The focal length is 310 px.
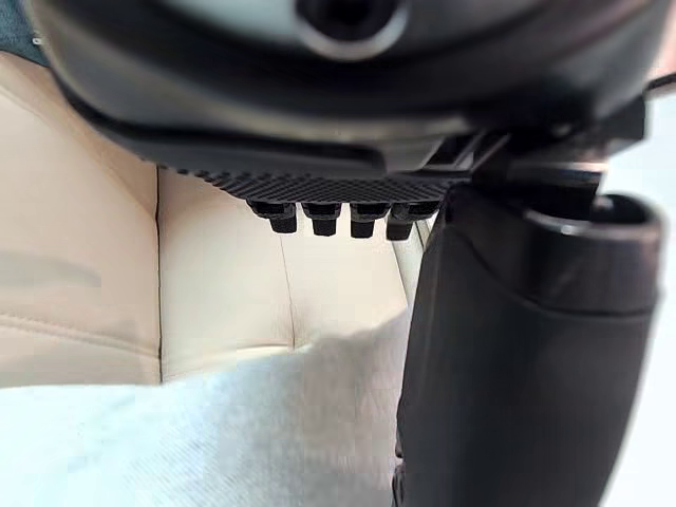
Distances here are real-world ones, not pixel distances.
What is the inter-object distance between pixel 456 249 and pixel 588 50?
33 millimetres

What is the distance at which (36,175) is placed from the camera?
0.889 ft

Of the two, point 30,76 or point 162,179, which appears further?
point 162,179

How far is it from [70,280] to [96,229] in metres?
0.068

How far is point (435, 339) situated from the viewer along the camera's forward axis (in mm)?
62

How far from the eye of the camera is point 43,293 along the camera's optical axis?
25.0 centimetres

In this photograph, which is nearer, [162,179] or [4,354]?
[4,354]

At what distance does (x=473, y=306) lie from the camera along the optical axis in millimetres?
54

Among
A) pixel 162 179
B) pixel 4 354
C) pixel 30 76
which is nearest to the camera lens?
pixel 4 354

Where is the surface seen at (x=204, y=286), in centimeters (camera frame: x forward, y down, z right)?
(40.8, 2.3, -19.0)

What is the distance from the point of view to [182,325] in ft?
1.283

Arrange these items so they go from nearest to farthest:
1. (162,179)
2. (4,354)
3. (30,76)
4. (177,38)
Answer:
(177,38) → (4,354) → (30,76) → (162,179)

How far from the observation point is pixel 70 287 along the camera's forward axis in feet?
0.898

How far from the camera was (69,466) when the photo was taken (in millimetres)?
119

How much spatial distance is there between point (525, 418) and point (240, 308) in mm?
395

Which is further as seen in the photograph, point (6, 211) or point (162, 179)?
point (162, 179)

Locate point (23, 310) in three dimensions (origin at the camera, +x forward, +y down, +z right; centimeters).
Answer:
(23.3, 3.1, -24.6)

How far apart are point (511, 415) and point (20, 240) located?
348mm

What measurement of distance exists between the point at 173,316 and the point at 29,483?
304mm

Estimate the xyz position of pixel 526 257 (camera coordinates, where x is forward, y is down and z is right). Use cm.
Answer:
(4.7, -0.2, 2.6)

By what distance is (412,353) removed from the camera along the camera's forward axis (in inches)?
2.77

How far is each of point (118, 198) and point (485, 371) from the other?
0.441m

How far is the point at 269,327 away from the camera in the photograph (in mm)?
407
